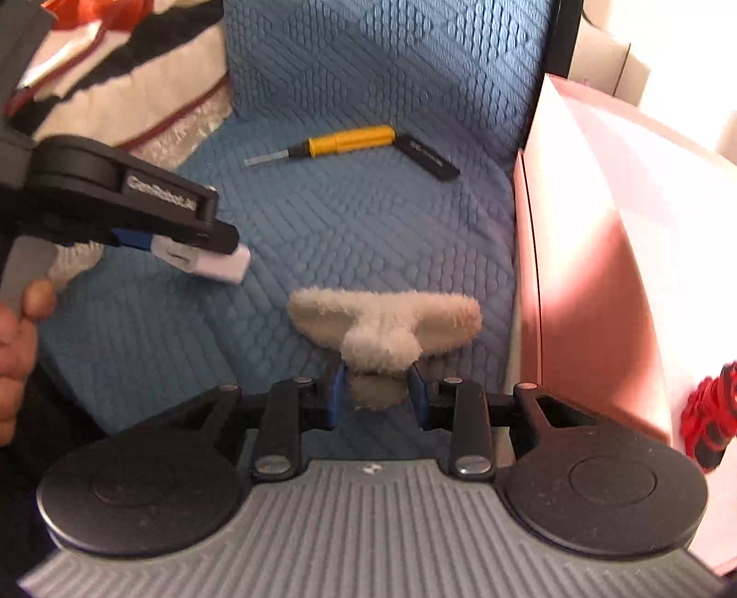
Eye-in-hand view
How far off is the surface at (x=431, y=477) from the surface at (x=571, y=35)?
(A) 8 centimeters (B) 38 centimeters (C) 23 centimeters (D) 13 centimeters
=> B
Estimate depth: the surface at (x=479, y=10).
(A) 51 centimeters (B) 24 centimeters (C) 106 centimeters
=> B
Estimate the distance from the camera to the surface at (x=431, y=477).
(A) 5 centimeters (B) 12 centimeters
=> A
how about the surface at (x=241, y=37), is it farther than 68 centimeters from the camera
(A) Yes (B) No
=> B
Judging from the image, how far is the surface at (x=241, y=37) from the surface at (x=479, y=10)?
(A) 18 centimeters (B) 26 centimeters
=> B
For the surface at (x=571, y=35) and the surface at (x=108, y=324), whose distance to the camera is larger?
(A) the surface at (x=108, y=324) (B) the surface at (x=571, y=35)
=> B
